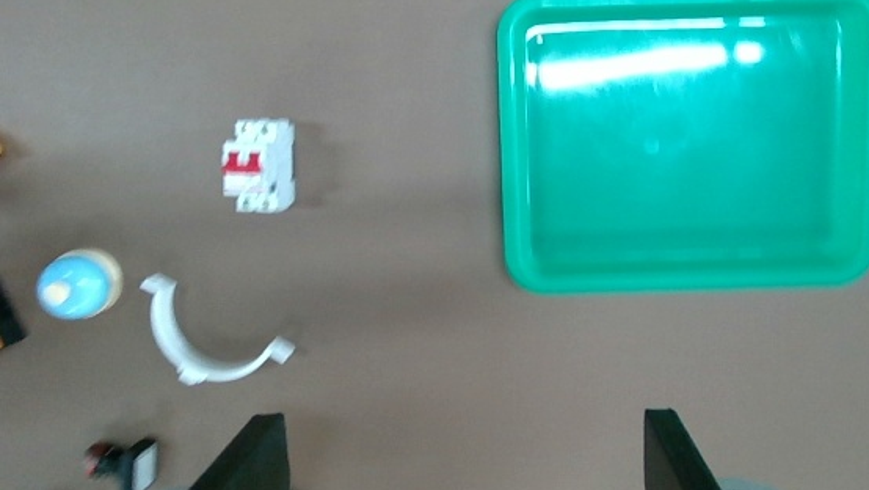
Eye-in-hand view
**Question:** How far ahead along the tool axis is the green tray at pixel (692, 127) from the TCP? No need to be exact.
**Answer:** 40 centimeters

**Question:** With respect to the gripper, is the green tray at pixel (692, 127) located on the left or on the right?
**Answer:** right

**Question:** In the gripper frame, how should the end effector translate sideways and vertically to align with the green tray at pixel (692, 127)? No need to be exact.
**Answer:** 18 centimeters to the right / 8 centimeters up

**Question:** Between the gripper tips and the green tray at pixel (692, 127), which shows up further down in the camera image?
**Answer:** the gripper tips

